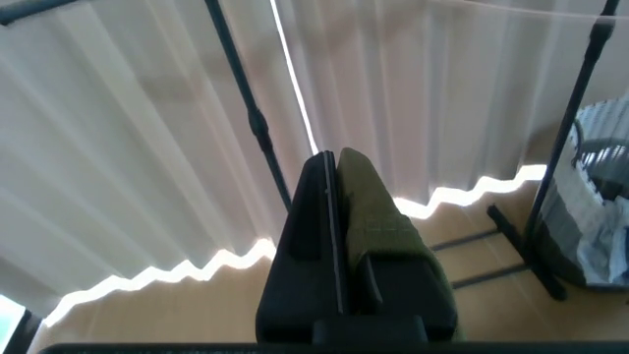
Seen from the camera, point <221, 115> lies at a depth of 914 millimeters.
The estimated depth of point <621, 276> from the camera is 702 millimeters.
With point <401, 17> set to zero depth, point <546, 57> sits at 149 millimeters.
Point <285, 31> appears at a camera distance of 792 millimeters.
The distance separating point <401, 17> and point <550, 128> is roughly 782 millimeters.
